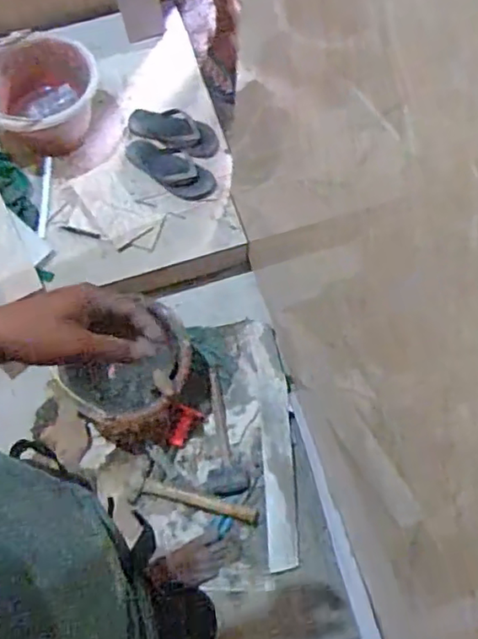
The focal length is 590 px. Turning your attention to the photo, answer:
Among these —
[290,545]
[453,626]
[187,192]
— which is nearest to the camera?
[453,626]

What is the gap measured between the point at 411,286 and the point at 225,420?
1.844 ft

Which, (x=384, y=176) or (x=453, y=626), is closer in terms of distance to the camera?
(x=453, y=626)

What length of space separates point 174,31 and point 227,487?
4.123 ft

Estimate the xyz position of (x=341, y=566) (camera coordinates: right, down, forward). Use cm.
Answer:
(22.4, 54.3, 132.3)

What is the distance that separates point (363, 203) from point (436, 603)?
910 millimetres

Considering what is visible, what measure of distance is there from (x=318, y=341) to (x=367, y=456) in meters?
0.303

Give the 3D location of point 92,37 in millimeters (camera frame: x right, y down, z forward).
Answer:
(-419, -804, 1672)

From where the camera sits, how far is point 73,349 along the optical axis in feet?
1.629

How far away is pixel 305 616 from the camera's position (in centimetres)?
130.3

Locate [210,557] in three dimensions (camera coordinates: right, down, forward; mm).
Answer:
(-65, 536, 1353)

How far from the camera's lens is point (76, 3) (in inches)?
65.07

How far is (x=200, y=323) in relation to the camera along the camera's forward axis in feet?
5.155

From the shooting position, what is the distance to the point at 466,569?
126.6cm

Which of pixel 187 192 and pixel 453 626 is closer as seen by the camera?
pixel 453 626

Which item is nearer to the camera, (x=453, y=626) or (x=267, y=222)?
(x=453, y=626)

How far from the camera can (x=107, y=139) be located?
155.7cm

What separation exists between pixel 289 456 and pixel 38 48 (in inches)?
44.49

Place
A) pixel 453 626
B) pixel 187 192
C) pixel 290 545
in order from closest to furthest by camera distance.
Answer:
pixel 453 626
pixel 290 545
pixel 187 192

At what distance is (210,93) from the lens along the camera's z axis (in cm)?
165.2

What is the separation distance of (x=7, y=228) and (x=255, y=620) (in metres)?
1.094

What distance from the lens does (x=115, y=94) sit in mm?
1638

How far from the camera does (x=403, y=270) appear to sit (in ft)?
4.825
